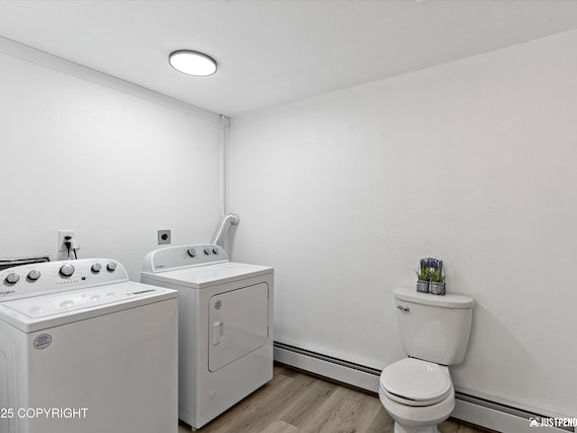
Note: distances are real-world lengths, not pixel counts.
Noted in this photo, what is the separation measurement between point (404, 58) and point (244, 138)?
60.2 inches

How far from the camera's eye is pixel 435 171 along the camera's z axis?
1902mm

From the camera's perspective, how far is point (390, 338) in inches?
80.5

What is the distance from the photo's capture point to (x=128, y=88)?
222 cm

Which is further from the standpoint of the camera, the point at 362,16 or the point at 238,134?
the point at 238,134

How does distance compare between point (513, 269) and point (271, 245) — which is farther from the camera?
point (271, 245)

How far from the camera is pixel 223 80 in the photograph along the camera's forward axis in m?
2.16

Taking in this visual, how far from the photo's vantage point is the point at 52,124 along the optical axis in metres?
1.87

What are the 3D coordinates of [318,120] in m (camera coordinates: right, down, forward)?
(0.24, -0.76, 2.39)

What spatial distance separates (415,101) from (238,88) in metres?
1.26

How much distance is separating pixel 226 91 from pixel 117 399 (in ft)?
6.65

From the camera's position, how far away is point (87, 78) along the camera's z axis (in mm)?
2011

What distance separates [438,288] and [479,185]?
658mm

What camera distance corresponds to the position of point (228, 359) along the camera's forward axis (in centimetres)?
191

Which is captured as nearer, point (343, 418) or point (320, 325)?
point (343, 418)

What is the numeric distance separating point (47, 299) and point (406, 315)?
6.19 feet

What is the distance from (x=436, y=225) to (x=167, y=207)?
1.99 metres

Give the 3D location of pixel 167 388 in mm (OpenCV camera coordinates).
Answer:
(-615, 885, 1601)

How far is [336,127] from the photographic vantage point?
231cm

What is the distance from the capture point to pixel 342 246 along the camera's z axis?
2.28 meters

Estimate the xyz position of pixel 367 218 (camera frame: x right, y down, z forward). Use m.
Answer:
(0.57, 0.01, 2.16)

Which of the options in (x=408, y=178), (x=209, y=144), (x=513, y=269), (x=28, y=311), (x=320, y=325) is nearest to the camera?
(x=28, y=311)

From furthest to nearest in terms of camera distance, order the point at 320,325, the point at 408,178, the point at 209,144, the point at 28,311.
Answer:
the point at 209,144 → the point at 320,325 → the point at 408,178 → the point at 28,311
